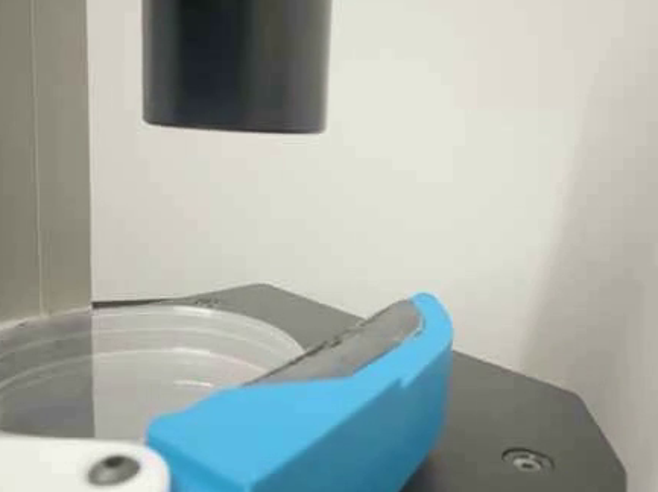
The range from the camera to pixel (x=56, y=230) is 10.1 inches.
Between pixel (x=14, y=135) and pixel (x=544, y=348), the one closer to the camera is pixel (x=14, y=135).
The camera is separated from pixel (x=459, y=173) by 14.1 inches.
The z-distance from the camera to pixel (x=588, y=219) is 12.4 inches.
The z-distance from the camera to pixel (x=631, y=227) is 11.9 inches.
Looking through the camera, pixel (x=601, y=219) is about 12.3 inches away.
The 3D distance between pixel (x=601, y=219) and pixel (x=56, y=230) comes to 9.4 inches.
